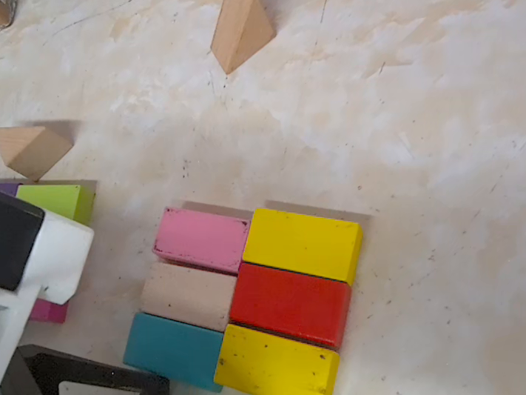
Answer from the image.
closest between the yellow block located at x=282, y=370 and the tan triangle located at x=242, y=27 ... yellow block
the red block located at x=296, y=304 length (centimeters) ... 6.3
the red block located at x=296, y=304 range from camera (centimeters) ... 26.4
